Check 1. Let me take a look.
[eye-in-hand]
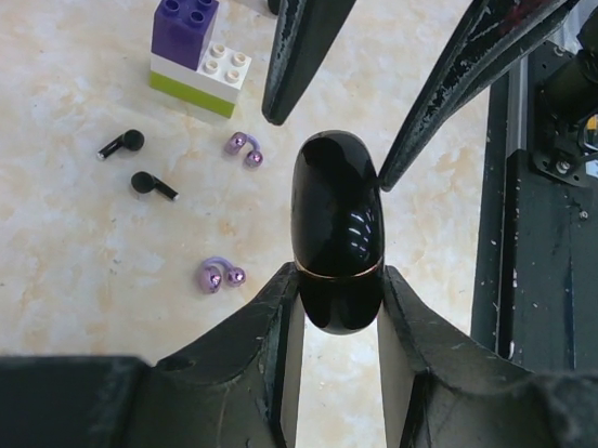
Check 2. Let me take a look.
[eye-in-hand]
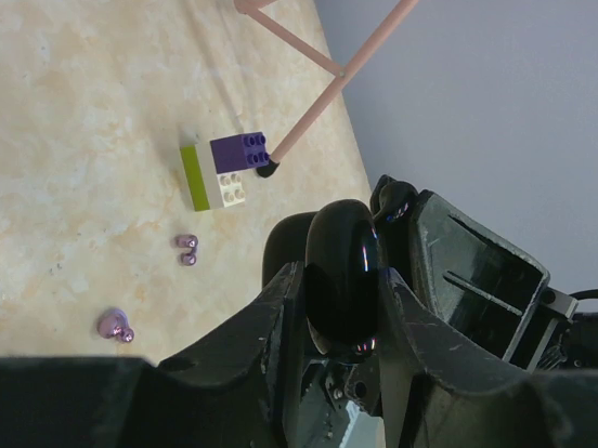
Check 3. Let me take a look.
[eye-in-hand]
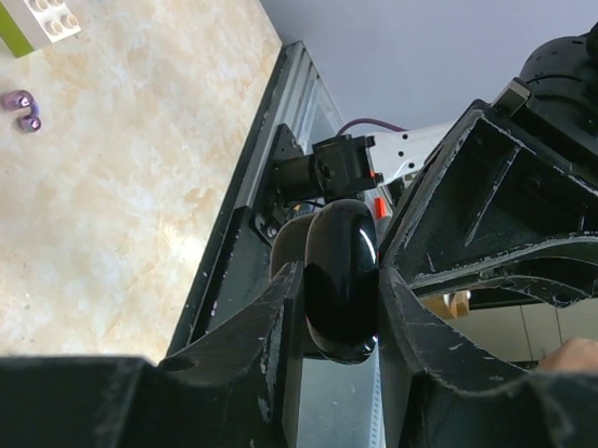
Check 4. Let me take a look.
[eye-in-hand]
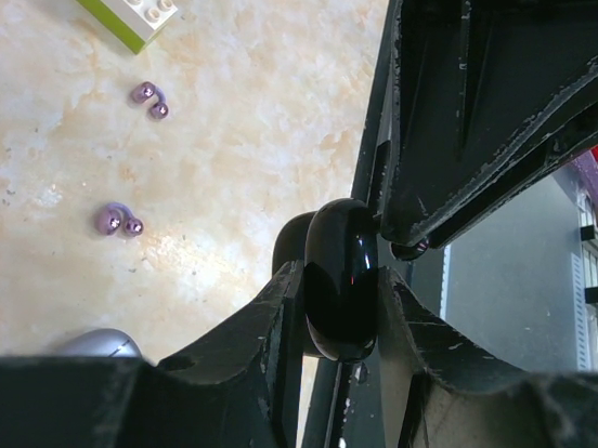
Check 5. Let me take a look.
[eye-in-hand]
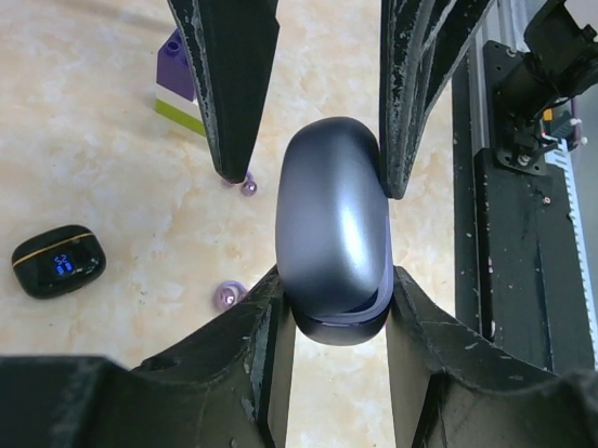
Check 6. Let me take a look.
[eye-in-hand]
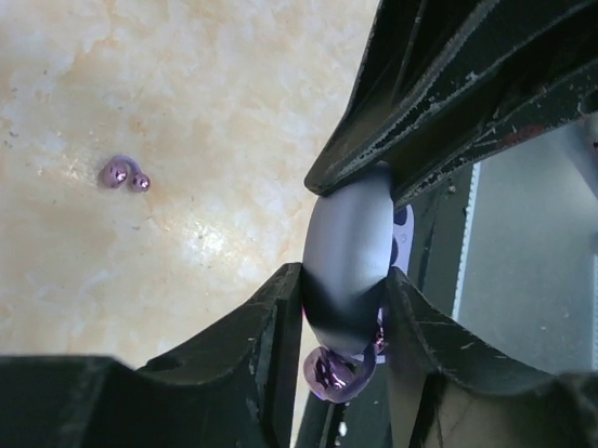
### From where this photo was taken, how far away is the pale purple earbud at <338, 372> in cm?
approximately 14.3 cm

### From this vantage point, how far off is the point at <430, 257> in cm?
approximately 49.3 cm

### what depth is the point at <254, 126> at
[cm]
approximately 39.4 cm

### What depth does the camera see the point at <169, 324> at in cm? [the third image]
approximately 44.8 cm

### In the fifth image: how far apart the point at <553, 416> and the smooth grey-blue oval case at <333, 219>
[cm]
approximately 7.6 cm

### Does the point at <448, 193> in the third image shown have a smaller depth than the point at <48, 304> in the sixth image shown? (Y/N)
Y

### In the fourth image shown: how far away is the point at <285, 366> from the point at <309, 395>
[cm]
approximately 32.9 cm

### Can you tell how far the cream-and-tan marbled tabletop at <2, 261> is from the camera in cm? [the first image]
approximately 28.9 cm

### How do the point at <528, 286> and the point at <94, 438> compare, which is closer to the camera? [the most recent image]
the point at <94, 438>

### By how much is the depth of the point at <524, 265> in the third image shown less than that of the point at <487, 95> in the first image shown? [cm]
27.6 cm

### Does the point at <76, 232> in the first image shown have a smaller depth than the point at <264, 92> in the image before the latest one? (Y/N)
N

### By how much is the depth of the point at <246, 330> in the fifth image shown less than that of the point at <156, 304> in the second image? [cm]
32.8 cm

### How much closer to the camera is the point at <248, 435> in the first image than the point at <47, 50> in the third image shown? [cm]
31.2 cm

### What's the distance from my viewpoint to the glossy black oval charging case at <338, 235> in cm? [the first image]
approximately 10.8 cm

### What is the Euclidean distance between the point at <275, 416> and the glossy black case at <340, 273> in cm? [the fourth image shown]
approximately 6.0 cm

